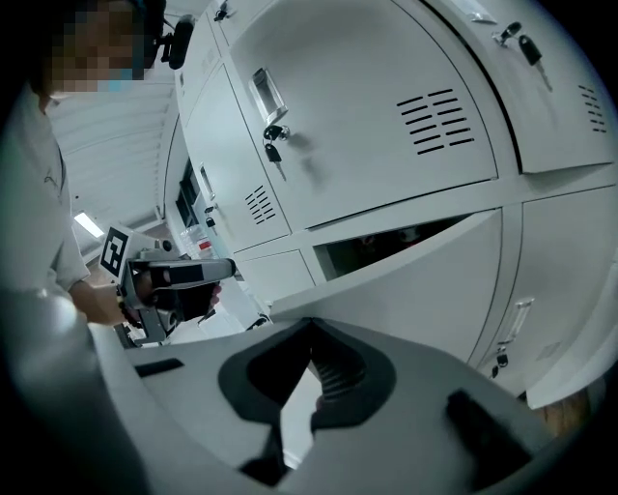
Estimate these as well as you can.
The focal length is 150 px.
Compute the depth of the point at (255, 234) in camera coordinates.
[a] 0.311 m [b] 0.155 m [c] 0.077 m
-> a
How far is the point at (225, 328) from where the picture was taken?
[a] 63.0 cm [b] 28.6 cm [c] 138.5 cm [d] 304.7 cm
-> c
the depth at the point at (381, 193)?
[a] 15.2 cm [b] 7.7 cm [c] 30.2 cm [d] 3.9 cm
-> a
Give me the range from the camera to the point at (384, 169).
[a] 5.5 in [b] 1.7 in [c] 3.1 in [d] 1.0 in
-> a
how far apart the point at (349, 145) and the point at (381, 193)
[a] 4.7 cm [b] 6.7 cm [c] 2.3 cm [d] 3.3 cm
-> b
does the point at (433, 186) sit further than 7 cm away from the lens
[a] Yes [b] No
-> a
